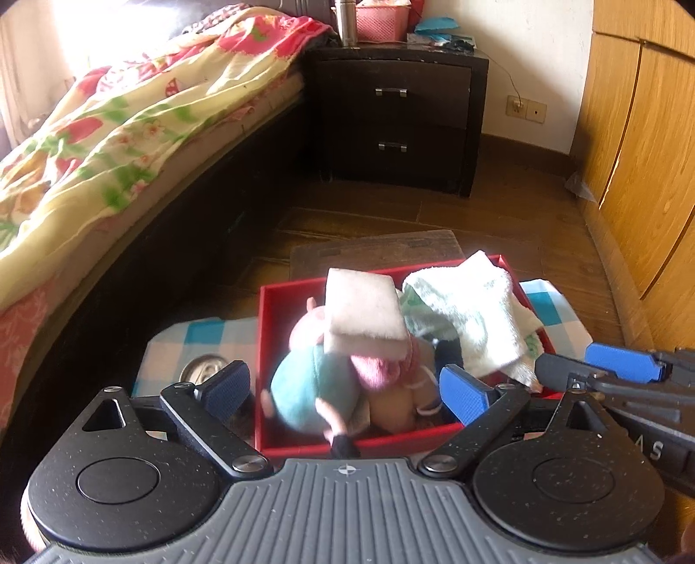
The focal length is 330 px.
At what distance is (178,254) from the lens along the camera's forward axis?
0.556 metres

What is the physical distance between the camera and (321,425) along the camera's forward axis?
0.233 meters

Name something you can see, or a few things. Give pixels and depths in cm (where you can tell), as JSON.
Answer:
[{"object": "can", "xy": [204, 369]}, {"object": "red box", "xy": [269, 347], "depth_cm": 31.2}, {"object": "blue-checked cloth", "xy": [204, 339], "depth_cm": 37.9}]

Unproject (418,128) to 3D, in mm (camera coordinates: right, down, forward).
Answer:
(210, -492, 860)

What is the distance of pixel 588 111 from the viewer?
798 millimetres

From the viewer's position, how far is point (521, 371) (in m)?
0.240

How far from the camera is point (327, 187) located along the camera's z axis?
1.081 m

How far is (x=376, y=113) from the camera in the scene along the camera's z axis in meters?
0.861

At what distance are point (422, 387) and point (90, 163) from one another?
1.778 ft

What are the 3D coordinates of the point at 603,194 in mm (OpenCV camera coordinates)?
(808, -318, 758)

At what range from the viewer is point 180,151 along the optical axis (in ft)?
1.563

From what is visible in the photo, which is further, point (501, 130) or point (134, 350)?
point (501, 130)

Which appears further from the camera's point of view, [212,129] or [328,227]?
[328,227]

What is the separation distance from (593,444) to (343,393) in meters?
0.200

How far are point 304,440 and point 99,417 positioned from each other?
0.193 meters

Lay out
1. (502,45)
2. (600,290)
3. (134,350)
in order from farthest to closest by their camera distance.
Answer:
(502,45) > (600,290) > (134,350)

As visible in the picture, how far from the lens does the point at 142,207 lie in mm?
438

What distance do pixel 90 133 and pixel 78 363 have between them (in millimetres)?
499
